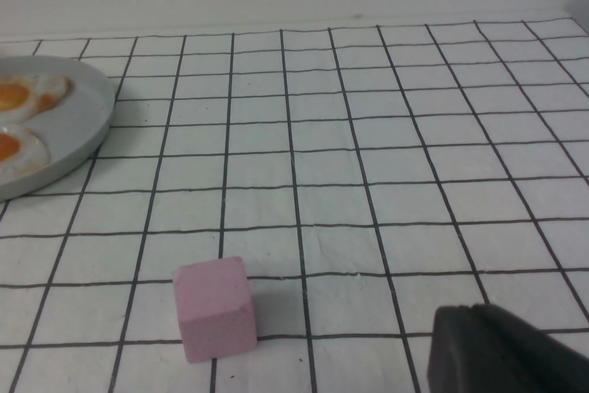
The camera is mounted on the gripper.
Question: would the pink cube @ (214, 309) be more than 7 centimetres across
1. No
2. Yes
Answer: 1.

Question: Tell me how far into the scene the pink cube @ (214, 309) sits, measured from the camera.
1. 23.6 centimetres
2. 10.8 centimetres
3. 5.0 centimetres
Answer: 1.

